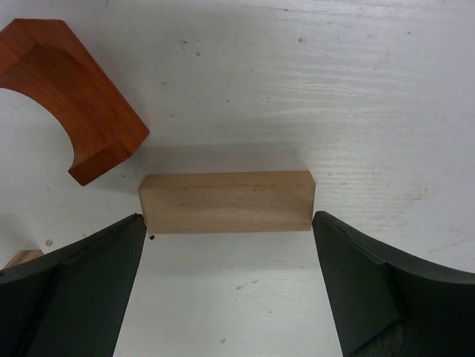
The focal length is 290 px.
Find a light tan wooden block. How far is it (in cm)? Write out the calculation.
Location: (243, 201)
Opposite edges: (141, 204), (313, 200)
Size in pixels = sqrt((313 - 141)**2 + (204 - 200)**2) = 172 px
Actual size ~ 8.9 cm
Depth = focal length * actual size / size in pixels = 290 * 8.9 / 172 = 15.0 cm
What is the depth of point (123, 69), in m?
0.13
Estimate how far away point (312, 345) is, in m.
0.23
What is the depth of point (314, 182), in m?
0.15
